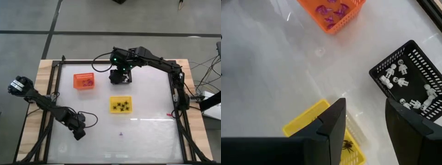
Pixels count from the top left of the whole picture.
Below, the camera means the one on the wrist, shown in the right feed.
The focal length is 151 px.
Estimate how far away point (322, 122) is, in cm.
7.0
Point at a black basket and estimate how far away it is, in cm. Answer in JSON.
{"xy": [415, 82], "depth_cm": 34.4}
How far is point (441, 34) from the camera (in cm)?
35.3
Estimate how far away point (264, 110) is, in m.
0.376
